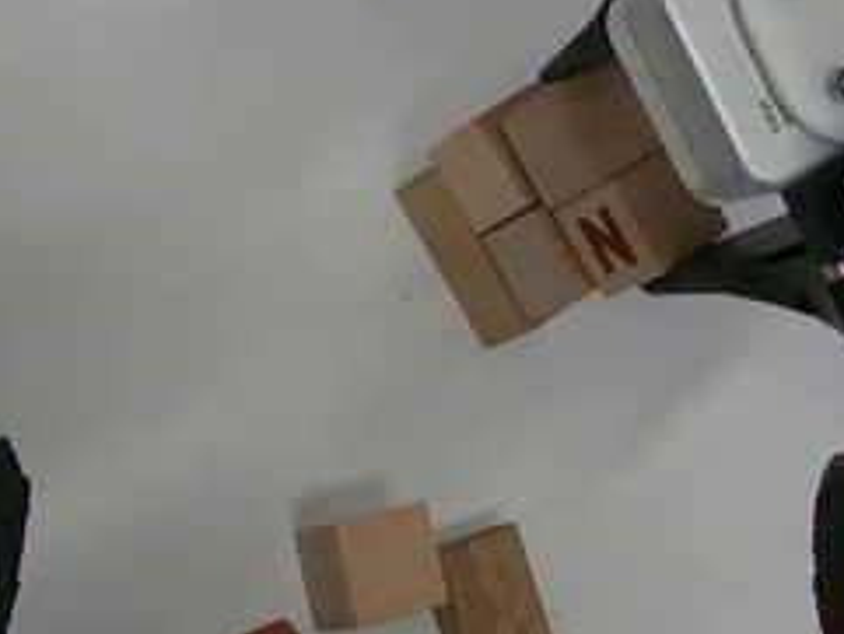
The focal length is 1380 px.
Any idea how wide the small tan block @ (372, 565) is? I need it in cm.
3.8
How far is the small tan block @ (372, 565) from where the picture was taken? I need it in cm.
37.9
